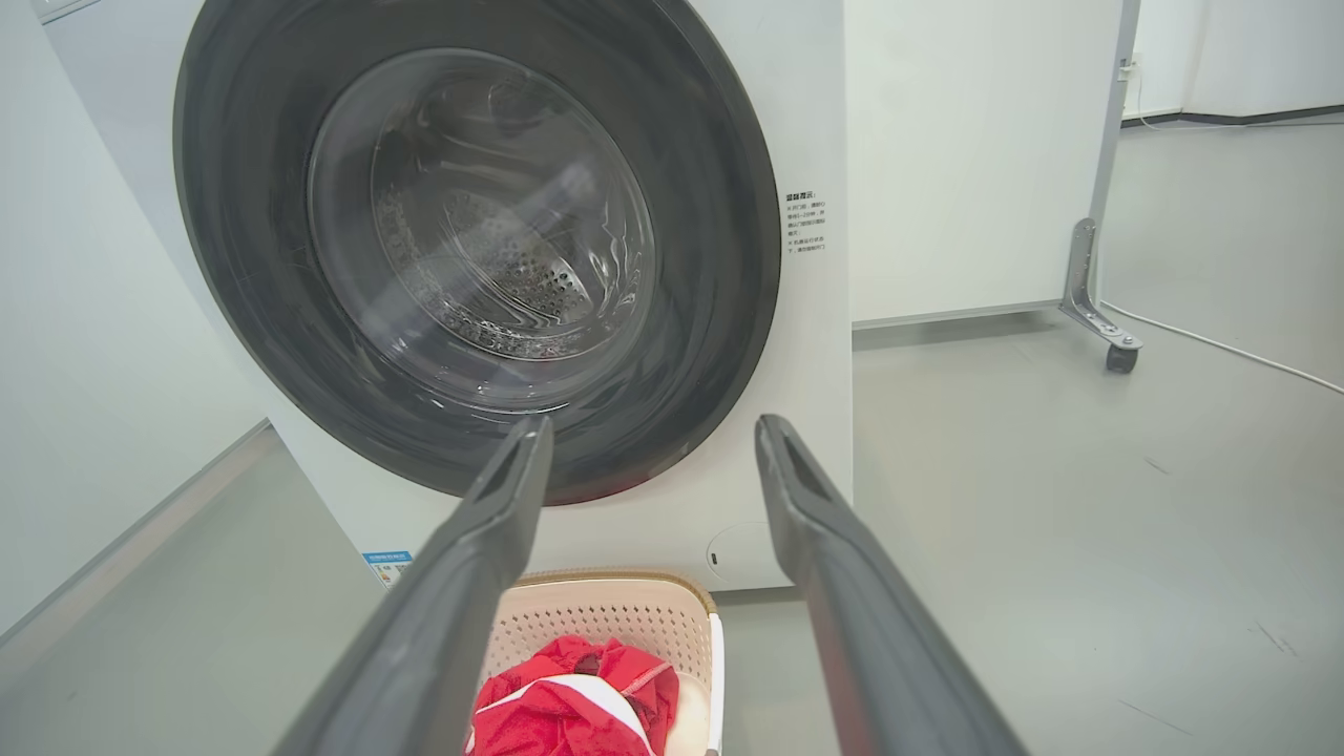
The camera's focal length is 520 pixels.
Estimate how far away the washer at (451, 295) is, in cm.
49.5
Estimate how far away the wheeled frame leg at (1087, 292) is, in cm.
100.9
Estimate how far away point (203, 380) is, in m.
1.200
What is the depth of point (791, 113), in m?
0.379
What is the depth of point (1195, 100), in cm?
203.0
